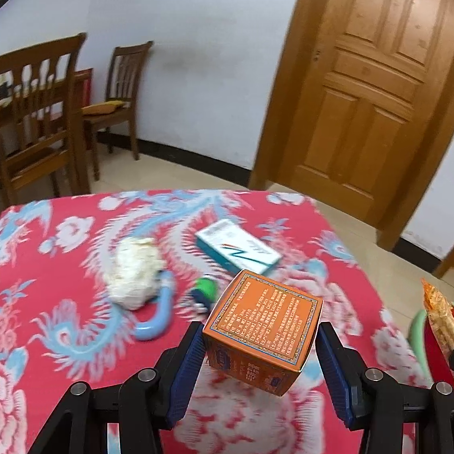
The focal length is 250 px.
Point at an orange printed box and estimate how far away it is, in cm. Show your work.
Location: (265, 330)
Opposite edges: (211, 312), (310, 351)
Size in the image = √((310 - 211)² + (351 - 312)²) = 106 px
Actual size ≈ 4.9 cm
Depth = focal length × actual size / size in the image = 250 × 4.9 / 106 = 11.6 cm
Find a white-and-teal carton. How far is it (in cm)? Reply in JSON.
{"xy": [237, 246], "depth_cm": 27.0}
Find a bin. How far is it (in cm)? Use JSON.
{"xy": [418, 326], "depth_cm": 29.9}
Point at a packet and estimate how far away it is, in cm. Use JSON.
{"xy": [444, 326], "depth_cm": 14.0}
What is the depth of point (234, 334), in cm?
10.7
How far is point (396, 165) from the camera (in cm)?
124.8
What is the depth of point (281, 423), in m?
0.165
